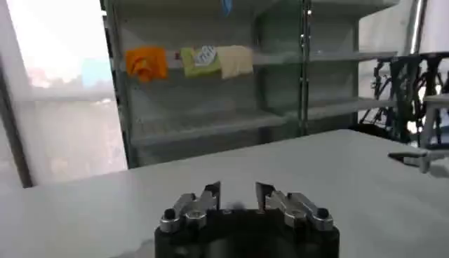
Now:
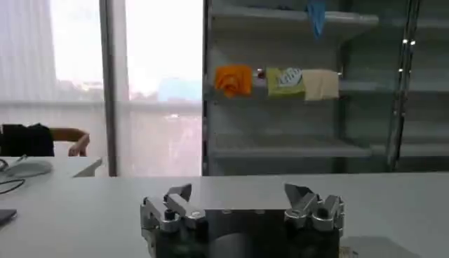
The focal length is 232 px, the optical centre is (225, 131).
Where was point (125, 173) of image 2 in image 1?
[45, 179]
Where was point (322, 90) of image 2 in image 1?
[238, 66]
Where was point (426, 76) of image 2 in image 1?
[327, 45]
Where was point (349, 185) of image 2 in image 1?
[255, 157]
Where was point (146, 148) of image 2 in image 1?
[64, 146]
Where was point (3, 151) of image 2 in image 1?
out of view
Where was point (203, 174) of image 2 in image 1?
[129, 167]
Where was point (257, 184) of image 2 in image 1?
[170, 171]
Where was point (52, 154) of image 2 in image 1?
out of view
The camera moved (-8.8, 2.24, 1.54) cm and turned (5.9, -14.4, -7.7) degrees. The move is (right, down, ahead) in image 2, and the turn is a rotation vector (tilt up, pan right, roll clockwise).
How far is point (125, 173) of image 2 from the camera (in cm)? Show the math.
In image 1: (45, 179)
Lens distortion: small
With the camera's turn undone = (45, 179) rotated by (-5.9, 14.4, 7.7) degrees = (117, 178)
Parallax in x = 117 - 125 = -8 px, too small to triangulate
Depth: about 179.2 cm
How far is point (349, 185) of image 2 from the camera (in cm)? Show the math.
In image 1: (255, 157)
Lens distortion: small
With the camera's turn undone = (255, 157) rotated by (-5.9, 14.4, 7.7) degrees = (313, 192)
Parallax in x = 313 - 349 = -36 px
Pixels from centre = 313 - 225 = 88 px
Depth = (focal length * move right - pixels from centre * move ahead) / parallax = (232 * (-8.8) - 88 * 1.54) / (-36) = (-2041.6 - 135.52) / (-36) = -2177.12 / (-36) = 60.5 cm
